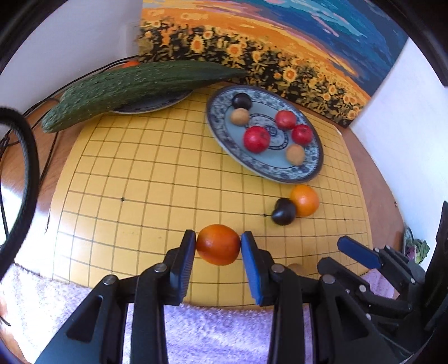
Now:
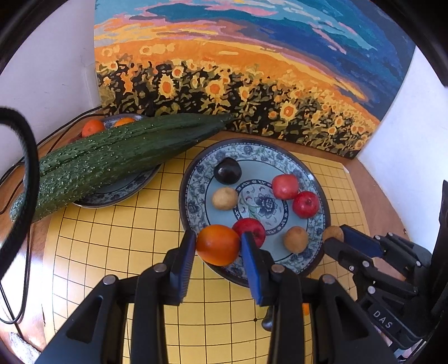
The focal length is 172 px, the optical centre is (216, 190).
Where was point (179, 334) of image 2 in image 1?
[195, 220]
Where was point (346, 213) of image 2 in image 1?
[338, 160]
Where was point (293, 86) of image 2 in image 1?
[295, 55]
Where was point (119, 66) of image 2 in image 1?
[162, 24]
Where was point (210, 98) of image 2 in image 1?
[230, 57]
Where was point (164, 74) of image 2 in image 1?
[197, 35]
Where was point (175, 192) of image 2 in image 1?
[201, 112]
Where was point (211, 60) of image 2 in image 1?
[234, 29]
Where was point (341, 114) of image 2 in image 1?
[334, 83]
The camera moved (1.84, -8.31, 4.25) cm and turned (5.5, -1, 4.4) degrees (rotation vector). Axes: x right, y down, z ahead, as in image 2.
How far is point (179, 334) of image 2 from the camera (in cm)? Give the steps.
Same point in image 1: (195, 220)
Lens distortion: too large to triangulate
Depth by eye ≈ 10.8 cm
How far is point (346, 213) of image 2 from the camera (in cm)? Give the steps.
Same point in image 1: (338, 160)
Lens distortion: too large to triangulate
Depth by eye ≈ 20.7 cm
